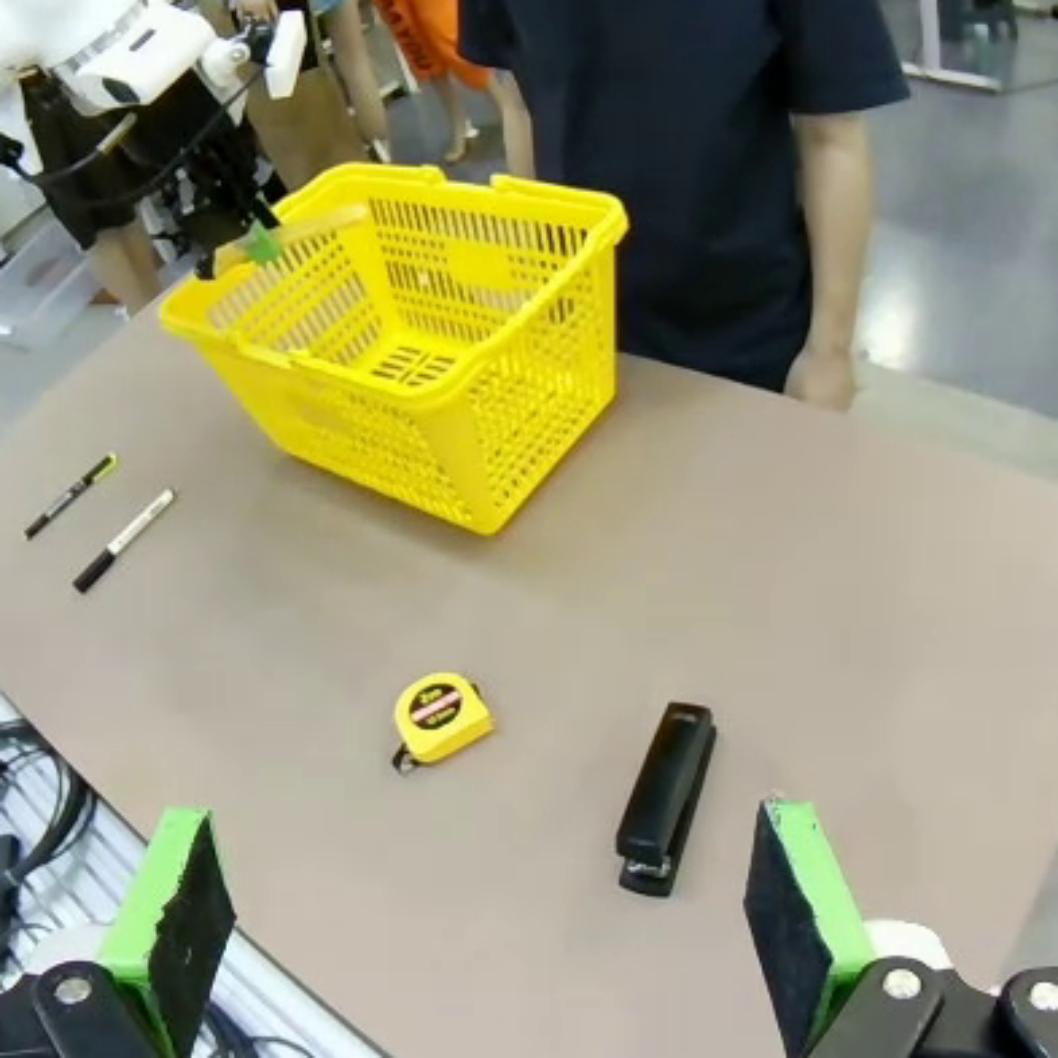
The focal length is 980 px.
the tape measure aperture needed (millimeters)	61
